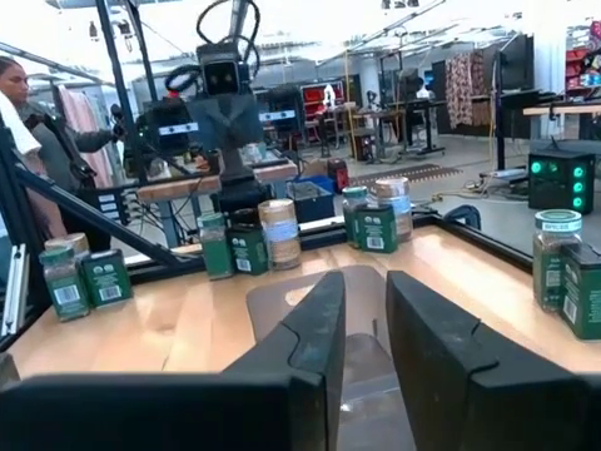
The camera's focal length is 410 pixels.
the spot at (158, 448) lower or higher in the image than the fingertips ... lower
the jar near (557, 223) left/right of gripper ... right
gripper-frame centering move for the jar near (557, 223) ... 24.2 cm right, then 9.5 cm down
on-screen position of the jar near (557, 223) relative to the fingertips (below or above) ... above
